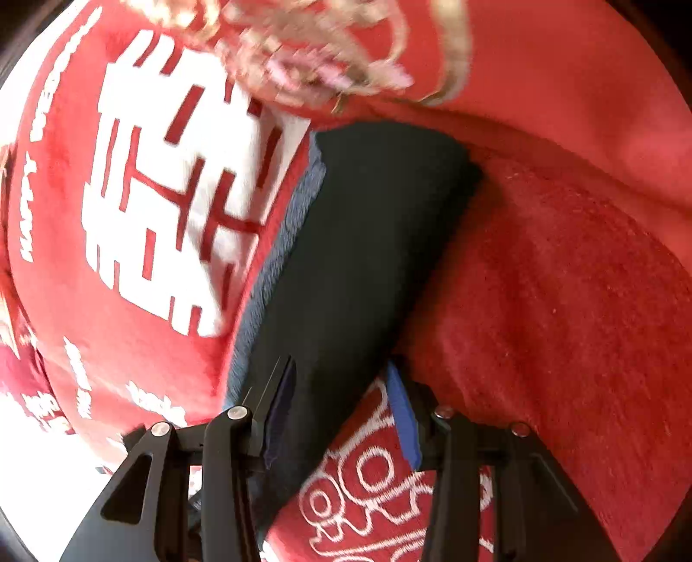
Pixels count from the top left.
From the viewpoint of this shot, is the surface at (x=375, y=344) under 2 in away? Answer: no
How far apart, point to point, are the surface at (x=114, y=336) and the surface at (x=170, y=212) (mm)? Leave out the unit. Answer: 241
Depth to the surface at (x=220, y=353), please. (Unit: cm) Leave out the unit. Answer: 39.1
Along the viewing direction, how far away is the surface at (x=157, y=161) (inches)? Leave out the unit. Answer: 8.2
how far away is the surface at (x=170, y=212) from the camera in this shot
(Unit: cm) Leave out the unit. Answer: 23.7
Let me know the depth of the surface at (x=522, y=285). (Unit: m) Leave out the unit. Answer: 0.083
